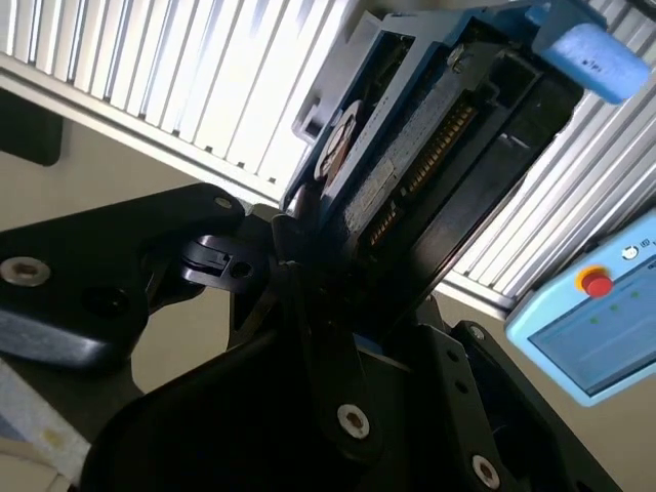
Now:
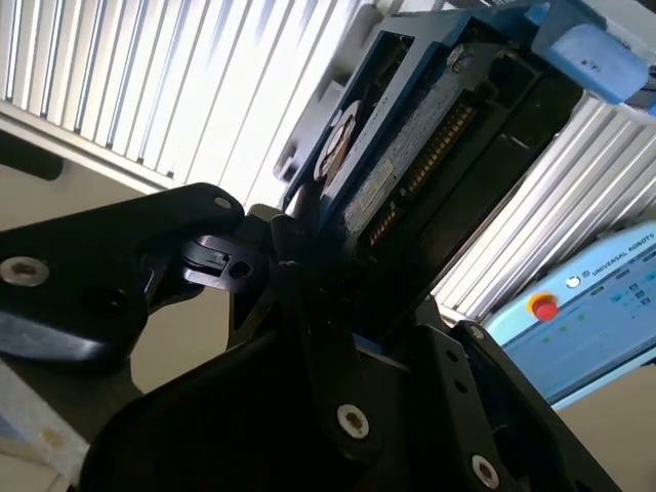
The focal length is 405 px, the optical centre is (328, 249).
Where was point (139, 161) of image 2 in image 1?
[141, 117]
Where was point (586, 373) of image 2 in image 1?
[637, 358]
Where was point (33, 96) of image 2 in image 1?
[19, 44]
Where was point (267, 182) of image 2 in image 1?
[284, 143]
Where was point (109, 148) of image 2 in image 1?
[106, 101]
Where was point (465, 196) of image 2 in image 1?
moved
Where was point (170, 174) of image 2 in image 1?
[176, 133]
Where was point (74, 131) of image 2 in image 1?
[67, 82]
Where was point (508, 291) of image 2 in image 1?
[551, 267]
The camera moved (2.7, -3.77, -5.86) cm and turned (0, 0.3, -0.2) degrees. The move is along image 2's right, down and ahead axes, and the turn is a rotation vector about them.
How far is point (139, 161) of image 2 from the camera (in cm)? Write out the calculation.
Same point in image 1: (141, 117)
Lens distortion: small
With the camera's turn undone = (141, 117) rotated by (0, -0.3, 0.2) degrees = (139, 116)
Disparity in y = 116 - 161 = -45 px
Pixels from centre = 116 - 249 = -133 px
Depth = (focal length × move down - pixels from centre × move ahead) / disparity = (405 × (-3.77) - (-133) × (-5.86)) / (-45) = (-1526.85 - 779.38) / (-45) = -2306.23 / (-45) = 51.2 cm
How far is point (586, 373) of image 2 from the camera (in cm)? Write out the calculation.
Same point in image 1: (637, 358)
Lens distortion: small
With the camera's turn undone = (637, 358) rotated by (0, -0.3, 0.2) degrees = (633, 359)
Disparity in x = 633 - 586 = 47 px
Pixels from centre = 633 - 328 = 305 px
Depth = (focal length × move right - pixels from centre × move ahead) / disparity = (405 × 2.7 - 305 × (-5.86)) / 47 = (1093.5 - (-1787.3)) / 47 = 2880.8 / 47 = 61.3 cm
